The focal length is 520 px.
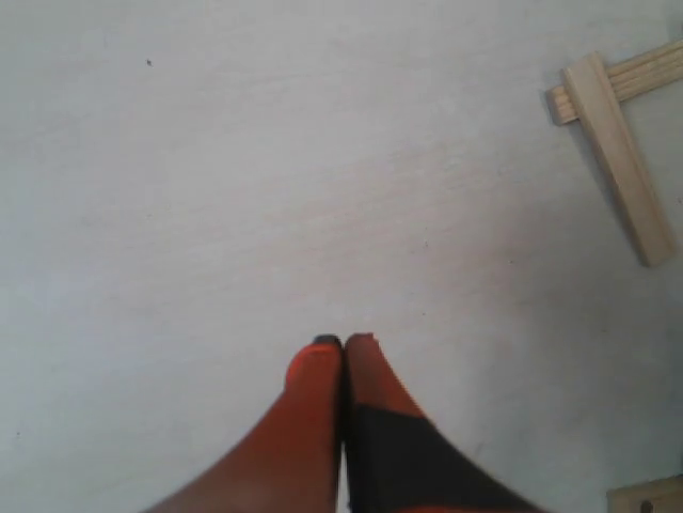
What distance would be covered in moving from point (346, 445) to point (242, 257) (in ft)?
0.47

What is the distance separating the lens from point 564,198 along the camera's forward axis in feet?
0.87

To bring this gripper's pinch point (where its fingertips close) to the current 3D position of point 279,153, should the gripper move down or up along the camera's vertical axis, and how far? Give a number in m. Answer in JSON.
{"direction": "up", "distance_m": 0.068}

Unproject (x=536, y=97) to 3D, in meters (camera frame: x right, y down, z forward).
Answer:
(0.098, -0.067, 0.263)

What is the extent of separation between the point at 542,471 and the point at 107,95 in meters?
0.27

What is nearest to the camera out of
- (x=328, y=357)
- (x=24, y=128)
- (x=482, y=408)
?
(x=328, y=357)

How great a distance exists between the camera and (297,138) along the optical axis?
242 mm

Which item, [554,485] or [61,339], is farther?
[554,485]

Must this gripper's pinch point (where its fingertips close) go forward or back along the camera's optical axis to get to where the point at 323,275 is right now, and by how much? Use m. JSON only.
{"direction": "forward", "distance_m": 0.124}

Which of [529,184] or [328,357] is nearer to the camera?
[328,357]

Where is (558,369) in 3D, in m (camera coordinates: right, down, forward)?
(0.109, 0.068, 0.264)

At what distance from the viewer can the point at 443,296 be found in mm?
254

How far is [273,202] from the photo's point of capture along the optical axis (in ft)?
0.79

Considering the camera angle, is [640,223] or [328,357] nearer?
[328,357]

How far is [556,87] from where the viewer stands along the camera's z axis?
26.2cm

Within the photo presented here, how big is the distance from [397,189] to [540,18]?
4.45 inches

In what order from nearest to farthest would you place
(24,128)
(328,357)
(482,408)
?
(328,357)
(24,128)
(482,408)

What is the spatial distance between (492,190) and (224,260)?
0.436 feet

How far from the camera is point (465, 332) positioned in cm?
25.6

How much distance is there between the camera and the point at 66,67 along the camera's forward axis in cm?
22.6

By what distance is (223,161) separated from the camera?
0.24 meters

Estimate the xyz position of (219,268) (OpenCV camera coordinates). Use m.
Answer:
(-0.054, 0.016, 0.236)

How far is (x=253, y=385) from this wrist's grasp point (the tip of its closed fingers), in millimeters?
131

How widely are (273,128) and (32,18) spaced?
109 millimetres

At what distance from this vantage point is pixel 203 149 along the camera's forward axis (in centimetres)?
23.5

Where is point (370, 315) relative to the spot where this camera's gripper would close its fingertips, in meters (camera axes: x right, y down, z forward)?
(0.013, 0.007, 0.128)

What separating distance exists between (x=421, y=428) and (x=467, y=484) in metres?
0.01
